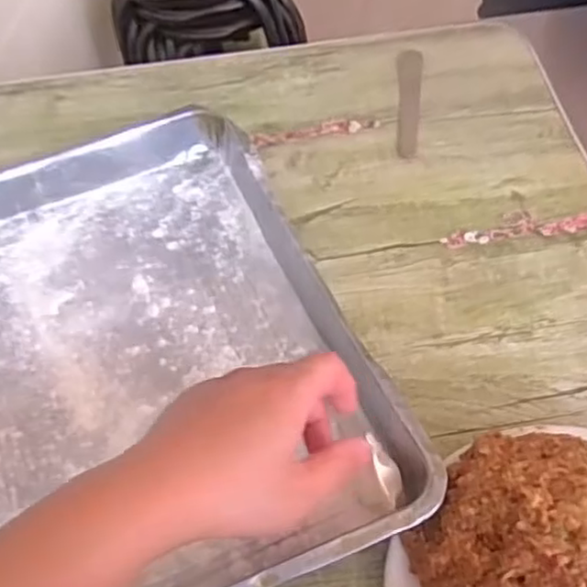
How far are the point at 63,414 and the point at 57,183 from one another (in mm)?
224

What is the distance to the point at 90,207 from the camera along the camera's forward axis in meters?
0.629

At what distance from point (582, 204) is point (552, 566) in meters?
0.368

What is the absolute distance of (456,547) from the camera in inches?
14.14

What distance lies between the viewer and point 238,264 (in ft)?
1.869

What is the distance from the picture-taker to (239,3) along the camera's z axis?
134.7cm

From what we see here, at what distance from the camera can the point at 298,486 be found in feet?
1.097

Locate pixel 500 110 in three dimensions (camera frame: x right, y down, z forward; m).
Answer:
(0.199, -0.167, 0.683)

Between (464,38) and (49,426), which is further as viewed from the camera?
(464,38)

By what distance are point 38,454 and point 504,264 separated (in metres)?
0.386

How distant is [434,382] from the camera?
1.585ft

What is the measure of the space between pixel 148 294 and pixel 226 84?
0.275 meters

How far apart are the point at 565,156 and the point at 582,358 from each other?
225 millimetres

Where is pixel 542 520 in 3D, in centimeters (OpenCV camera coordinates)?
(13.3, 12.0, 33.4)

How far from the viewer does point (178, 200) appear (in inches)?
24.71

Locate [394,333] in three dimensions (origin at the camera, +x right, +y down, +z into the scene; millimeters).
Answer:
(78, 33, 514)

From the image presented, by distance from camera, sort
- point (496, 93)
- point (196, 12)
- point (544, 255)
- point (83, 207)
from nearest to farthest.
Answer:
1. point (544, 255)
2. point (83, 207)
3. point (496, 93)
4. point (196, 12)

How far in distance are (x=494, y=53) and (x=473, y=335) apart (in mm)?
362

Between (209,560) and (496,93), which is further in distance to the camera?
(496,93)

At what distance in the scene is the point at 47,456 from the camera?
471 millimetres

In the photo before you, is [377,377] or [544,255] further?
[544,255]

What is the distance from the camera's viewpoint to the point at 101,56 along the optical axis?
4.984 ft

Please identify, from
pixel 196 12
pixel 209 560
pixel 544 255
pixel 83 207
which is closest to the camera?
pixel 209 560
